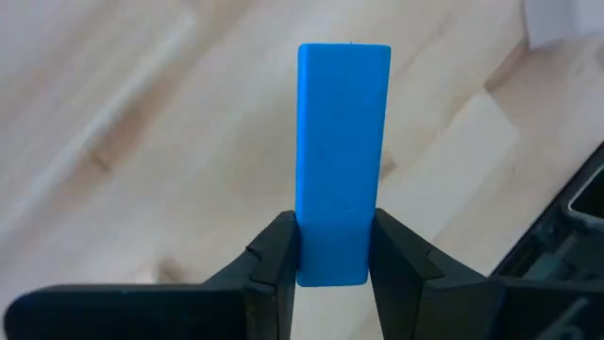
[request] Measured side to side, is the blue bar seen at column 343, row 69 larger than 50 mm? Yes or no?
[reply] No.
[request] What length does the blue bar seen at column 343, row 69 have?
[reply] 74 mm.
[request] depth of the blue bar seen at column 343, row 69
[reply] 84 mm.
